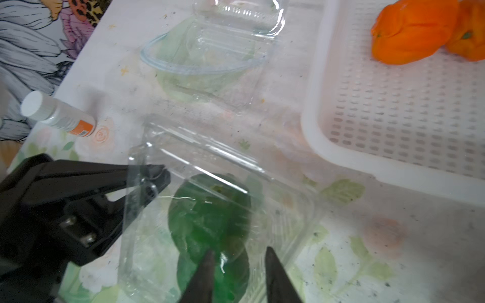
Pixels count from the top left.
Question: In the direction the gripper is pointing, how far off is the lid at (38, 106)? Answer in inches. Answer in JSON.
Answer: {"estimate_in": 7.4}

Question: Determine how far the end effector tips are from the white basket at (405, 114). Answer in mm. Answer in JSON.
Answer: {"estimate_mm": 271}

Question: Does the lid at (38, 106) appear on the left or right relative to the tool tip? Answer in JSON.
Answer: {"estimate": "left"}

